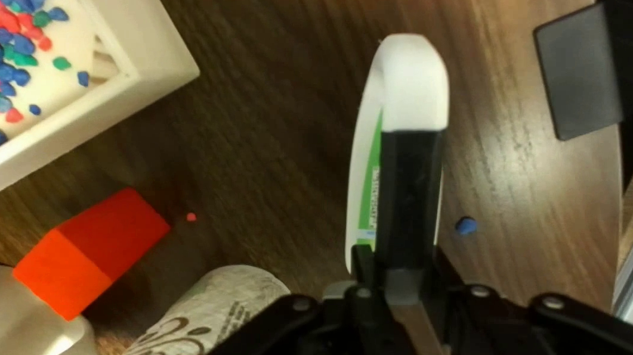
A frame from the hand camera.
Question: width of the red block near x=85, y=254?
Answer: 2.9cm

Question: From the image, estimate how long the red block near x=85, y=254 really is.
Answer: 6.4cm

